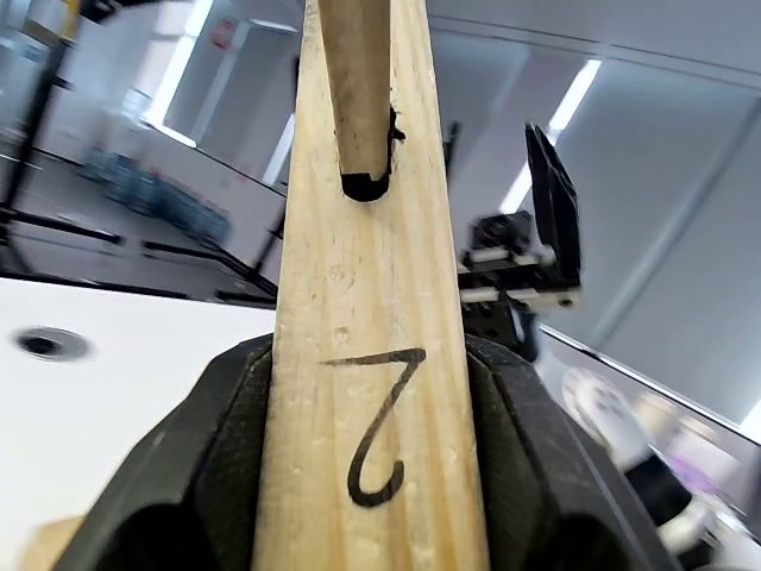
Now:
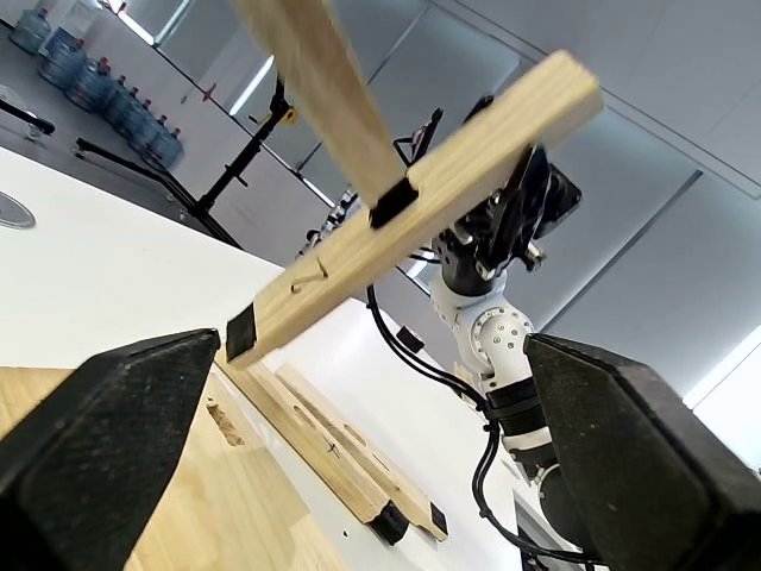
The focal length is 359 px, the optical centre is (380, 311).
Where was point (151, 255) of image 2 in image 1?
[204, 348]
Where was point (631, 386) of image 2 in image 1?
on the gripper
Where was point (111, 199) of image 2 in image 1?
[163, 303]
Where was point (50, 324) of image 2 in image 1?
[110, 452]
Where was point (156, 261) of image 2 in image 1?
[208, 353]
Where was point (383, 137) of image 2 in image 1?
moved
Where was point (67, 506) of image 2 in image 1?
on the gripper
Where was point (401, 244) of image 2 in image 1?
moved
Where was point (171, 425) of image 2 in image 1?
on the gripper
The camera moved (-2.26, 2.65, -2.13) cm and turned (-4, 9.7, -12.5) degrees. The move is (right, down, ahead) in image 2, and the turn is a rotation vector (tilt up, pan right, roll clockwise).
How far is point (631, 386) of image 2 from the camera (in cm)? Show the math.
Same point in image 1: it moves with the camera, so can't triangulate
Depth ≈ 6.1 cm
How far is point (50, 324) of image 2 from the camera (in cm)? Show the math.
Same point in image 1: (110, 452)
Lens distortion: small
Corrected for the turn = (110, 452) rotated by (4, -9.7, 12.5) degrees = (-19, 368)
Shift in x = -19 − 50 = -69 px
Pixels from centre = -19 − 380 = -399 px
Depth = (focal length × move right − pixels from centre × move ahead) ÷ shift = (359 × (-2.26) − (-399) × (-2.13)) ÷ (-69) = (-811.34 − 849.87) ÷ (-69) = -1661.21 ÷ (-69) = 24.1 cm
